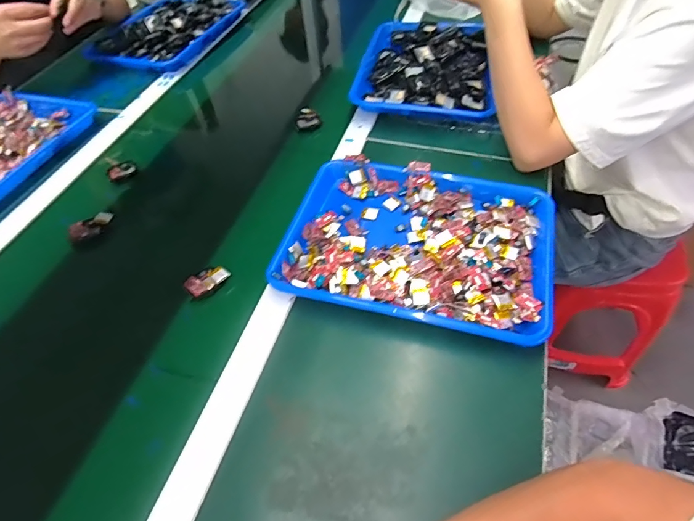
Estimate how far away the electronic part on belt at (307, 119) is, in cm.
73.6
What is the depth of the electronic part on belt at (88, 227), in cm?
59.0
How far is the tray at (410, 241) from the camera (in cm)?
52.8
